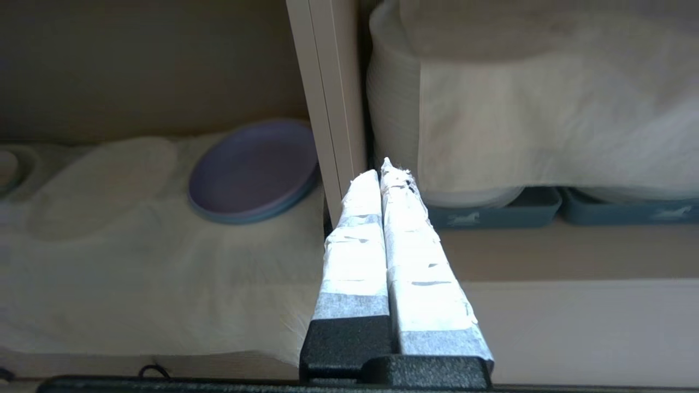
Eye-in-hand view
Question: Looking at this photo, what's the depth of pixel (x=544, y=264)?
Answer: About 43.3 centimeters

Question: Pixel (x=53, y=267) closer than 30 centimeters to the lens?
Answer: Nope

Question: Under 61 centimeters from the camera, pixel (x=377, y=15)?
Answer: Yep

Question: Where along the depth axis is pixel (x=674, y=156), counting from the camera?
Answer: About 38.0 centimeters

